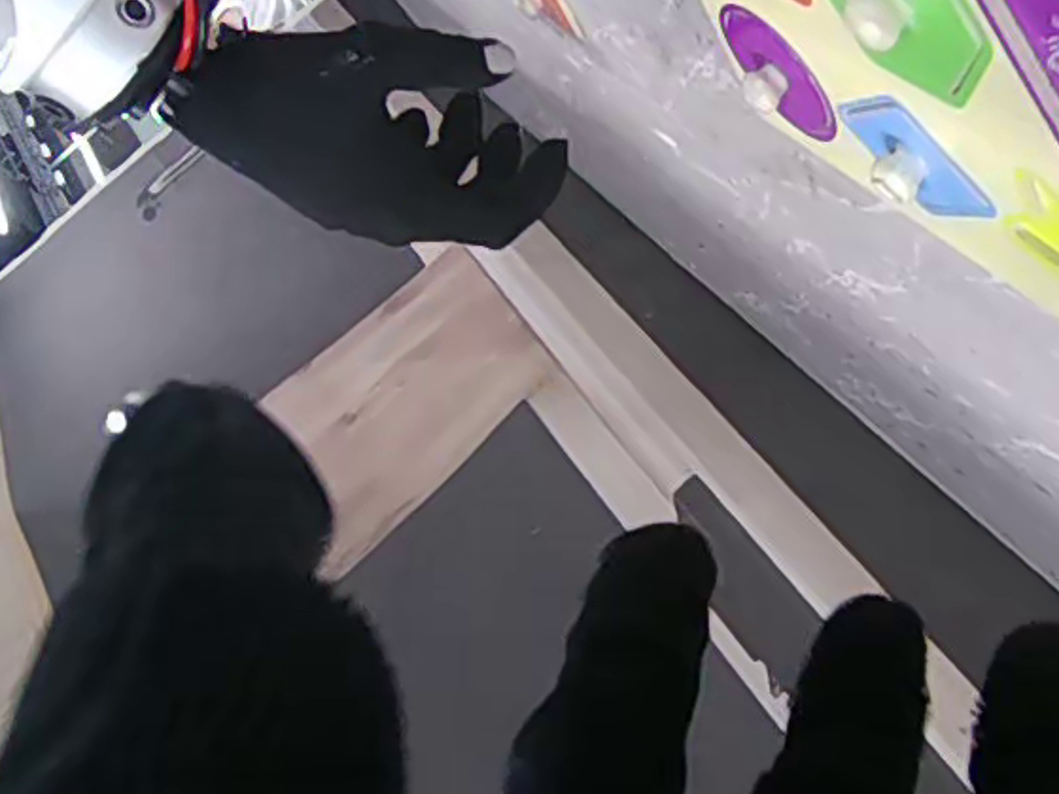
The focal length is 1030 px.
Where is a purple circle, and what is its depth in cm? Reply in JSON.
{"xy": [757, 46], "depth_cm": 27.7}
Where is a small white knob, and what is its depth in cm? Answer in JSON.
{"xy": [874, 14], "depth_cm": 21.9}
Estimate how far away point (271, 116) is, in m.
0.407
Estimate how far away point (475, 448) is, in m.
0.767
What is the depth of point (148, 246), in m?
1.047
